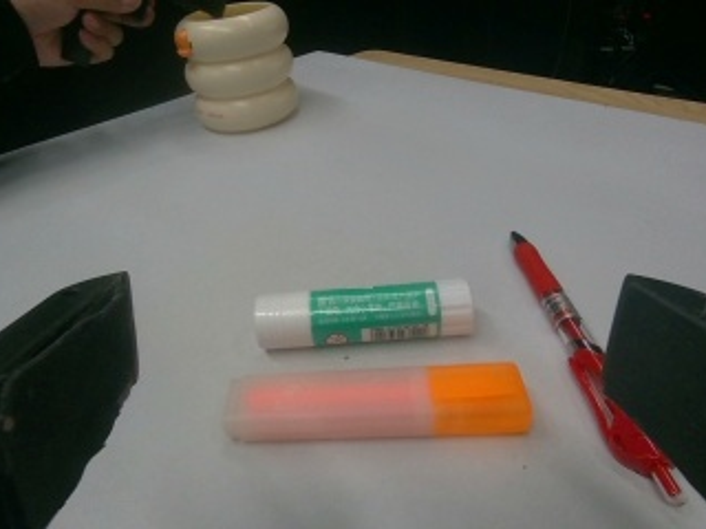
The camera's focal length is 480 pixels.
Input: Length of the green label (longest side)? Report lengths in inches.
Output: 2.2 inches
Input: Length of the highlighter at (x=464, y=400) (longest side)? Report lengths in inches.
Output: 4.5 inches
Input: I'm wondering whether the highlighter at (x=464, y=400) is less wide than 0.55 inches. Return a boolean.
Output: false
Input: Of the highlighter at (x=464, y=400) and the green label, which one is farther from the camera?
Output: the green label
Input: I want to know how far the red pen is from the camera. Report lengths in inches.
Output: 6.3 inches
